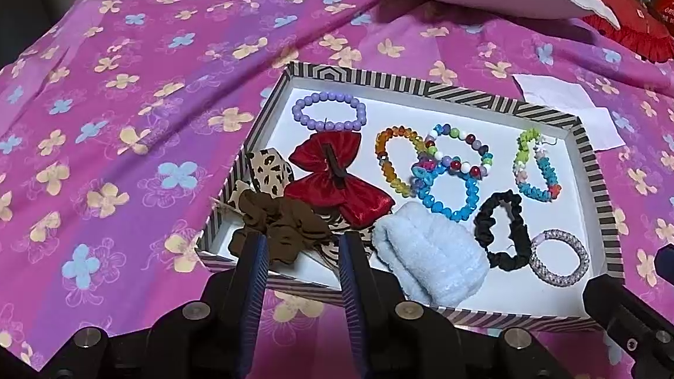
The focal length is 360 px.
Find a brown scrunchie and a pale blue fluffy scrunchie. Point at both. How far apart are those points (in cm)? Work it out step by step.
Brown scrunchie: pixel (290, 223), depth ≈ 23.1 cm
Pale blue fluffy scrunchie: pixel (437, 260), depth ≈ 21.7 cm
Difference across the image ≈ 9.9 cm
Depth difference = 23.1 − 21.7 = 1.4 cm
Total distance = √(difference across the image² + depth difference²) = √(9.9² + 1.4²) = 10.0 cm
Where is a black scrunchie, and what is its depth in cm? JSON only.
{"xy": [508, 199], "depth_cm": 27.4}
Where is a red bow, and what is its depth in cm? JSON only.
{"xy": [326, 154], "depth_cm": 30.7}
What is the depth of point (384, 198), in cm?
27.1
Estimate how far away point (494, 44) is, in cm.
45.7
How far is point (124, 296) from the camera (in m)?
0.24
